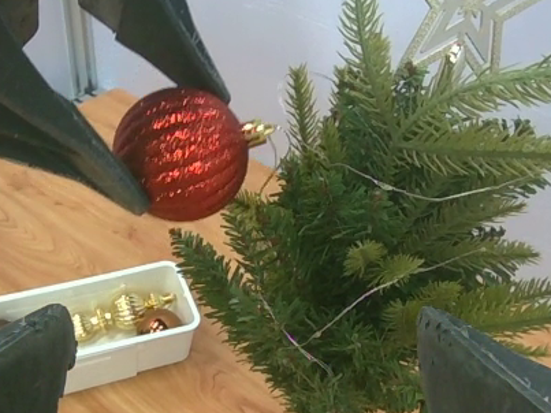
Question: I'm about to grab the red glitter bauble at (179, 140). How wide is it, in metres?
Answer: approx. 0.048 m

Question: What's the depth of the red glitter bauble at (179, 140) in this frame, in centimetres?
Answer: approx. 23.1 cm

